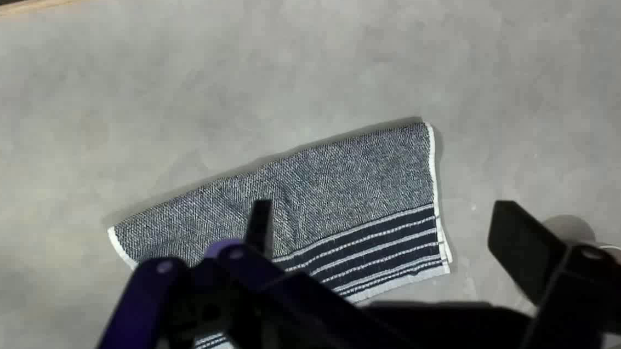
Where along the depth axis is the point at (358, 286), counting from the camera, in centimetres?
58.5 centimetres.
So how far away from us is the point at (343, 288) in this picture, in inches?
22.8 inches.
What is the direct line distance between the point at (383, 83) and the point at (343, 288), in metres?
0.292 metres.
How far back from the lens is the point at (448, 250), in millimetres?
602 millimetres.
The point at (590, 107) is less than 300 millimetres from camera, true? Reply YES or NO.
NO.
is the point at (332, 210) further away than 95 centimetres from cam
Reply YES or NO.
NO.
